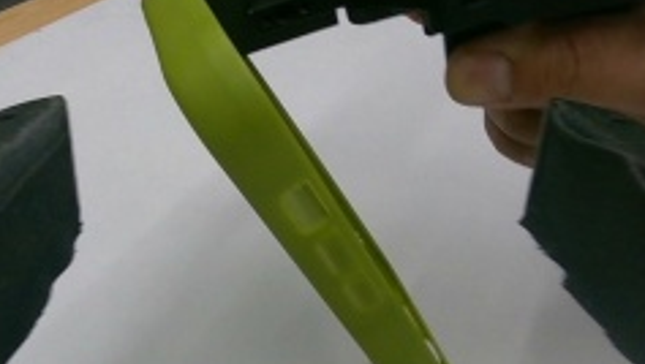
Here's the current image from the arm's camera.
Prompt: Find the depth of pixel <385, 308>. Measure in cm. Just the number.
Response: 13.7

Prompt: What is the distance between the camera and pixel <635, 131>? Measure in cm. Just the number.
Response: 8.9

Prompt: If I drew a straight line from pixel <439, 14> to pixel <126, 207>, how long would it be? Measure in cm. Just the number.
Response: 21.6

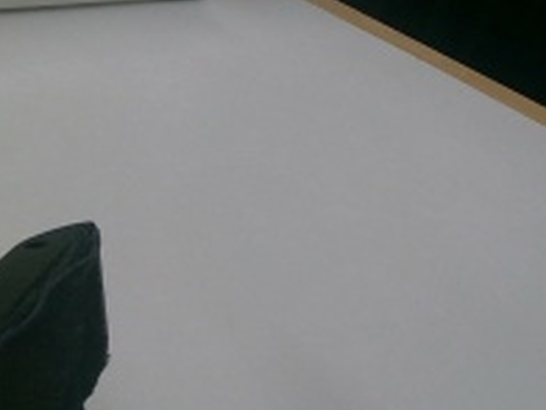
Prompt: Find the depth of pixel <249, 213>. Measure in cm. Just the number.
Response: 26.0

Prompt: What is the distance between the camera and pixel <371, 224>? Measure in cm. Just the number.
Response: 27.5

Prompt: If I drew a straight line from pixel <249, 213> to pixel <455, 297>, how long would it be? Measure in cm. Just the number.
Response: 9.3

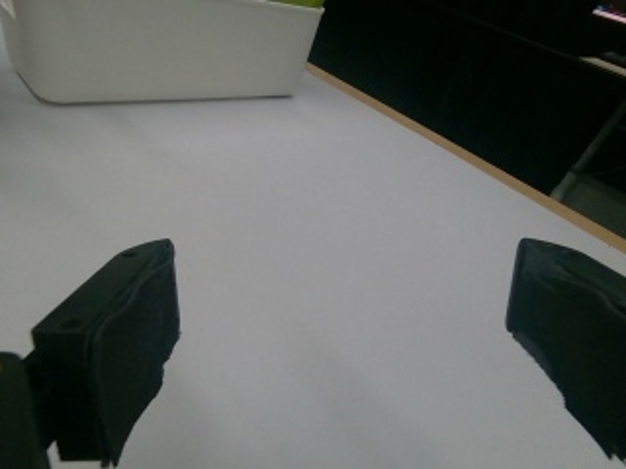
Prompt: Find the depth of pixel <112, 174>. Measure in cm. Just the number.
Response: 27.1

Prompt: What is the distance between the camera and pixel <583, 278>? Measure in cm. Just the number.
Response: 7.9

Prompt: If I drew a straight line from pixel <572, 339> to pixel <53, 407>, how long would it be? Measure in cm. Just the number.
Response: 9.0

